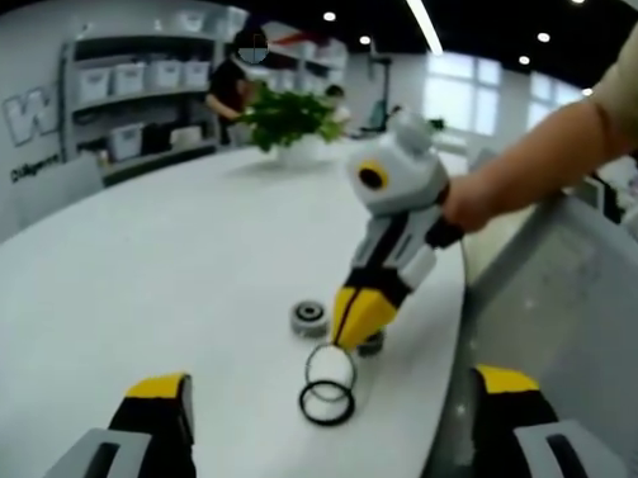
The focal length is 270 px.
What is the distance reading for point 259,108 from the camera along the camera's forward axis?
824 mm

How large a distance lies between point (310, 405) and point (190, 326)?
0.529 ft

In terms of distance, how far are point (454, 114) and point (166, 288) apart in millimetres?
5195

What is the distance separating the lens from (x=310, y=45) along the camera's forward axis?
299.8 cm

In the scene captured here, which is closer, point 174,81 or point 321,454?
point 321,454

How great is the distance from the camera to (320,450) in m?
0.159

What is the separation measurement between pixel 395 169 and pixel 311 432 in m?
0.220

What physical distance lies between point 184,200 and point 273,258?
1.306 feet

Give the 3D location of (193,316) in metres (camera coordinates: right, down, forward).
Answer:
(-0.149, 0.090, 0.285)

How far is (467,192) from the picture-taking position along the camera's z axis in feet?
0.755

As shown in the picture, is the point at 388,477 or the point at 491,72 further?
the point at 491,72

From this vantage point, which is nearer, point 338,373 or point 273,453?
point 273,453

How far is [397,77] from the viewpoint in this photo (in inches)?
170.09

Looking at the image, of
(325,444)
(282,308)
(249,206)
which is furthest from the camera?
(249,206)

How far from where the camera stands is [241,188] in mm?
738

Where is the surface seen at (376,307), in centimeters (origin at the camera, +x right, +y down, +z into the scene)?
(4.1, 4.9, 18.6)

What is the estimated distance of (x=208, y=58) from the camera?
2.232m

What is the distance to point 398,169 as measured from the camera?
0.656 feet

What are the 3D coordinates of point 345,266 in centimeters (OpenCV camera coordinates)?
(3.9, 4.0, 38.8)

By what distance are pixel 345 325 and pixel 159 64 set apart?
7.686 feet

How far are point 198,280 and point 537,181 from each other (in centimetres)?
44.1

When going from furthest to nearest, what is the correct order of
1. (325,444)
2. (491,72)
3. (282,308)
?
(491,72) → (282,308) → (325,444)

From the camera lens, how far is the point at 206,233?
477 mm
